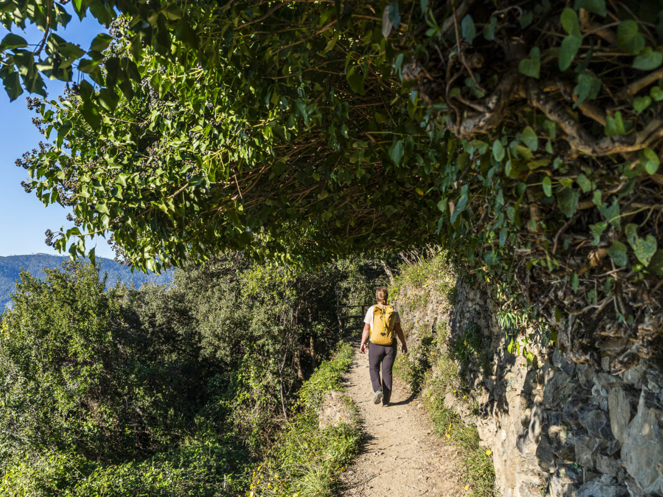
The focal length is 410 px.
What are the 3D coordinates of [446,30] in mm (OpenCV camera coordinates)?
(307, -583, 1082)

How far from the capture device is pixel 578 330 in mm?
1688

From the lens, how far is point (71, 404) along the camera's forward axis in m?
12.8

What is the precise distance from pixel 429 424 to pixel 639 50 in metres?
6.30

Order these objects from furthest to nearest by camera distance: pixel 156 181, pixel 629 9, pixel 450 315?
pixel 450 315 → pixel 156 181 → pixel 629 9

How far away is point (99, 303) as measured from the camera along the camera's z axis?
49.6 ft

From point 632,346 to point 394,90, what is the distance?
2228 mm

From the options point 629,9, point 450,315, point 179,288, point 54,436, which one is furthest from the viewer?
point 179,288

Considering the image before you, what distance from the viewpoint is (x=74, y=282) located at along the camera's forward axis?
49.9 ft

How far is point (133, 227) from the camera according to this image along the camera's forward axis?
340 cm

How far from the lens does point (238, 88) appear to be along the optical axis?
2786 millimetres

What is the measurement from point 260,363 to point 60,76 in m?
13.9

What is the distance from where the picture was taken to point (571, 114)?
105cm

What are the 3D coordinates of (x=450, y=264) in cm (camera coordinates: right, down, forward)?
(272, 36, 930)

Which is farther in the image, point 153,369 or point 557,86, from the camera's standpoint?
point 153,369

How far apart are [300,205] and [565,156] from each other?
10.7 feet

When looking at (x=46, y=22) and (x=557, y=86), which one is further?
(x=46, y=22)

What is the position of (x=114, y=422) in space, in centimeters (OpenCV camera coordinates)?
(-740, 595, 1404)

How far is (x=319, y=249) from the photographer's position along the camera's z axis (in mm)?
6414

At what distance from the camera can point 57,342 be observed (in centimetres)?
1385

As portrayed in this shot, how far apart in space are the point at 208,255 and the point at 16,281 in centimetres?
1506

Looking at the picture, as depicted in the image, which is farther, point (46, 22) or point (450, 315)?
point (450, 315)

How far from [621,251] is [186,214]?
3.21m
